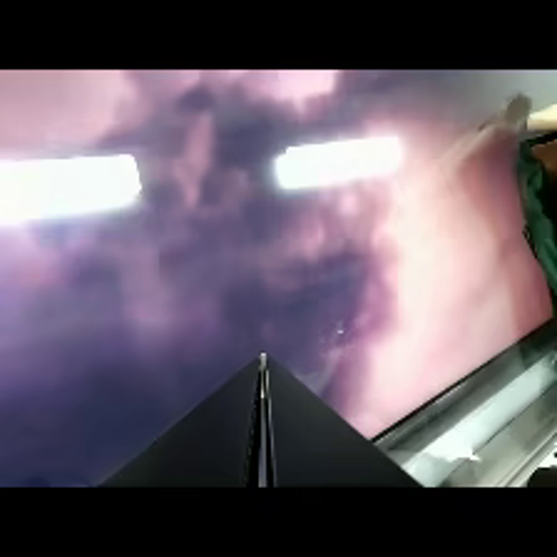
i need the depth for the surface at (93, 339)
Approximately 14.9 inches

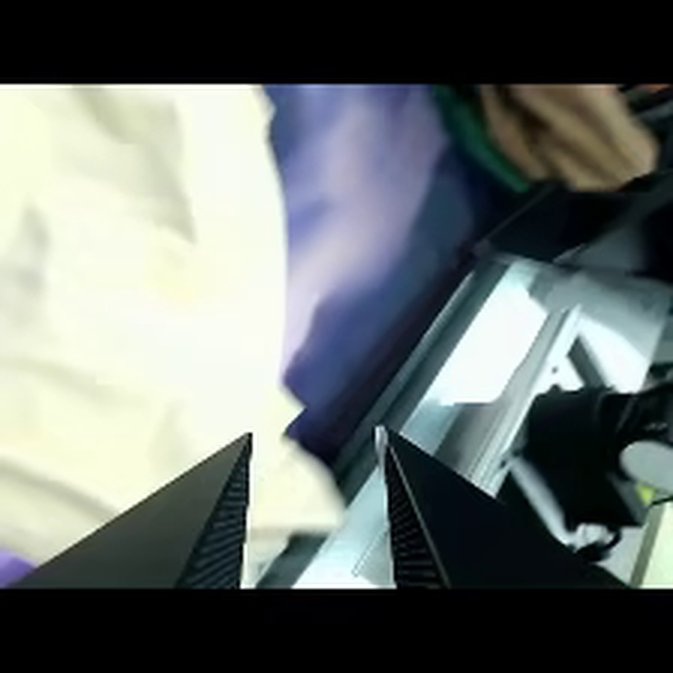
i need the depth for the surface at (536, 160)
Approximately 29.7 inches

